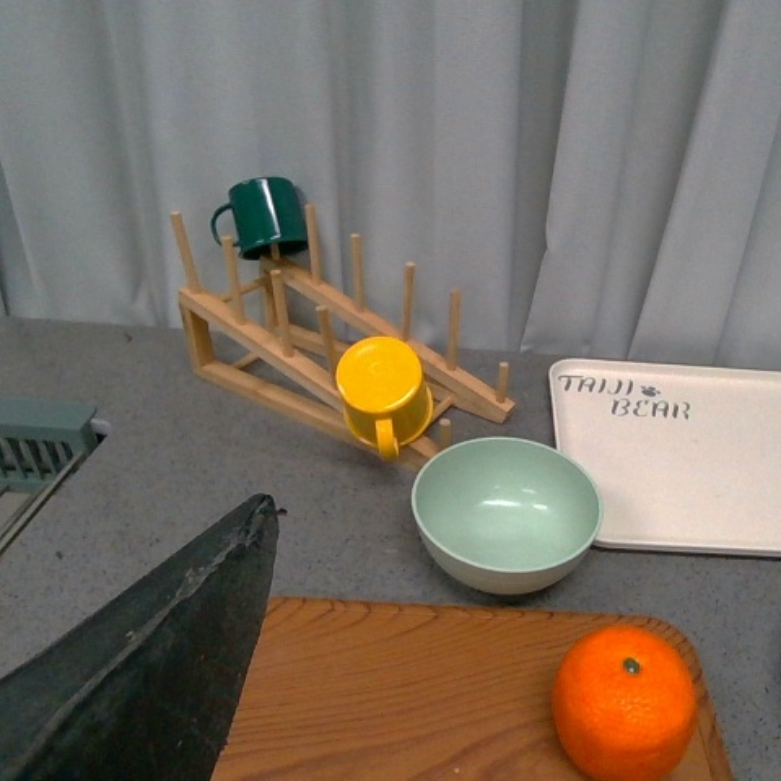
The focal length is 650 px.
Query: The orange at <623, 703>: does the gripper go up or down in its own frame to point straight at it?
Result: down
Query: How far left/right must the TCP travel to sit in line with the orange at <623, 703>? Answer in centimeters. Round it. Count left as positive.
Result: -6
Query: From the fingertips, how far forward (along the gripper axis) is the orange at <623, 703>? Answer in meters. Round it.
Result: 0.12
